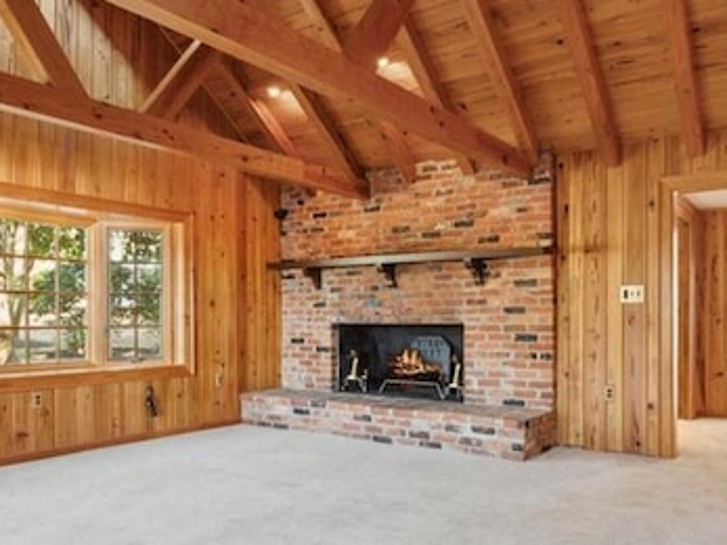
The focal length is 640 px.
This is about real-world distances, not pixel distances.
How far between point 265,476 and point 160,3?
9.59 ft

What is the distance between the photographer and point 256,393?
645 centimetres

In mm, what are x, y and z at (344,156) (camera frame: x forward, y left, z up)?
(6206, 176, 1094)

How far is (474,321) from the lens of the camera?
18.7 ft

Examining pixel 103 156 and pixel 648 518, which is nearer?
pixel 648 518

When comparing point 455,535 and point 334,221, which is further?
point 334,221

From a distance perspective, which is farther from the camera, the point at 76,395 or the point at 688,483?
the point at 76,395

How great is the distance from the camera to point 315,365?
6655 mm

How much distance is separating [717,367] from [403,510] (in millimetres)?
5056

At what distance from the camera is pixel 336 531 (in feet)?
10.3

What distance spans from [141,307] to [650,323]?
171 inches

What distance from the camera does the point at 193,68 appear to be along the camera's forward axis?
506 cm

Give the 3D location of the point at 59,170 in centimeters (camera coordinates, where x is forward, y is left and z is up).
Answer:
(515, 238, 79)

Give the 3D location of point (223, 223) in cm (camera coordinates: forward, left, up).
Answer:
(637, 137, 47)

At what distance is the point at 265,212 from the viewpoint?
6859 millimetres

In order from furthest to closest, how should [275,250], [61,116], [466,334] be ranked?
[275,250], [466,334], [61,116]

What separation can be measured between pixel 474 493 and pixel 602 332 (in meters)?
2.06

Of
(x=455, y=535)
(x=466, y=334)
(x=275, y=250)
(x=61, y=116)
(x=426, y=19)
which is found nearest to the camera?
(x=455, y=535)

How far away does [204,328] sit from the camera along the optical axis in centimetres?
616

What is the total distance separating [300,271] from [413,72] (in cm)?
261

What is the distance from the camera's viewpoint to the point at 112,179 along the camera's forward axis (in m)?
5.48

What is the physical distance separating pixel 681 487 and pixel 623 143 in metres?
2.66

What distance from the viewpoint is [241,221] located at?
21.6 feet
